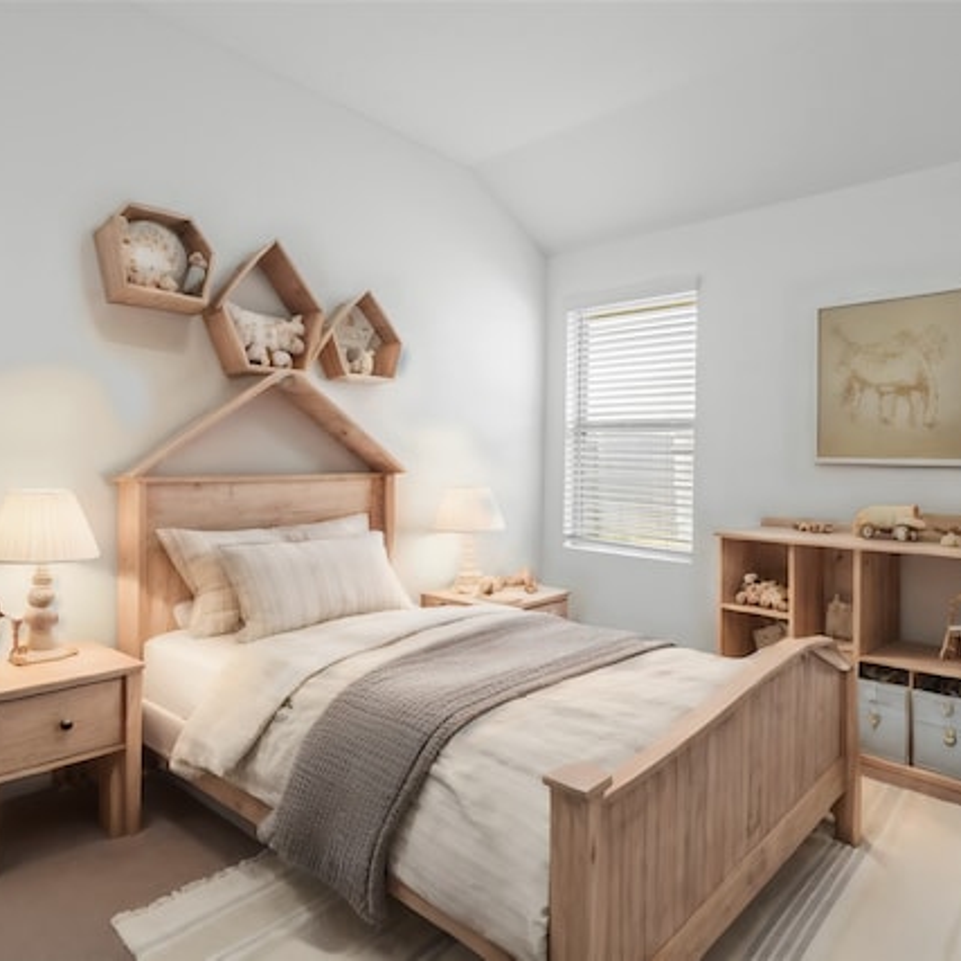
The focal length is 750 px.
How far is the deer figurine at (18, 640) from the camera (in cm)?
241.2
